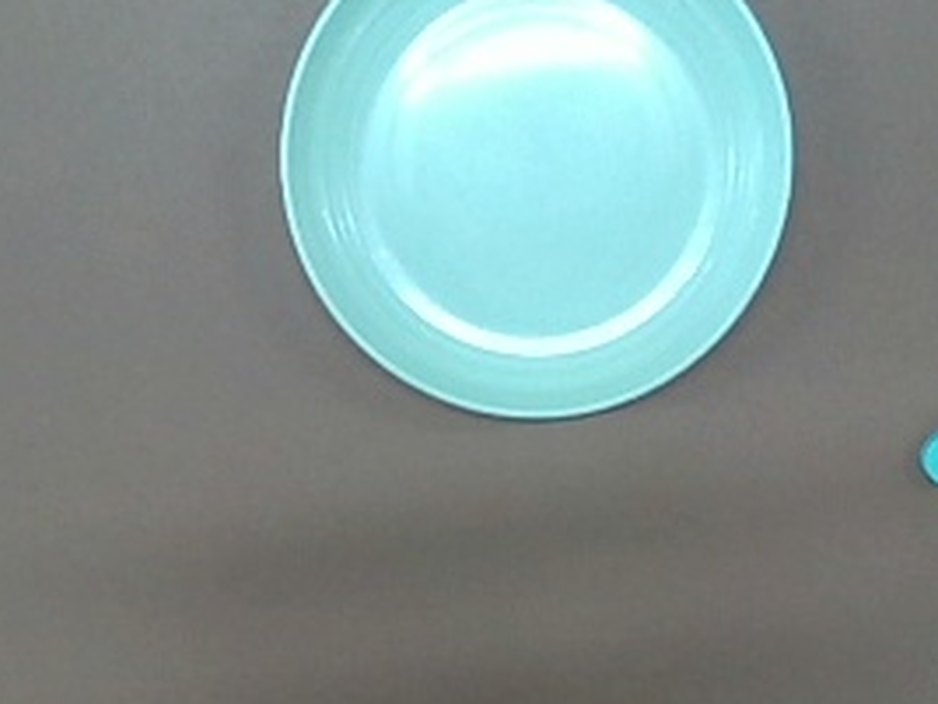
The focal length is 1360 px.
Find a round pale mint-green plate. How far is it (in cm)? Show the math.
Location: (540, 131)
Opposite edges: (281, 157), (789, 157)
Size in pixels = 789 - 281 = 508 px
True size ~ 19.6 cm
Distance = focal length * true size / size in pixels = 1360 * 19.6 / 508 = 52.5 cm
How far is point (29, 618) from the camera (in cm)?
59.0
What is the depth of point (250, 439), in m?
0.572
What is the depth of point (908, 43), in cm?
53.5
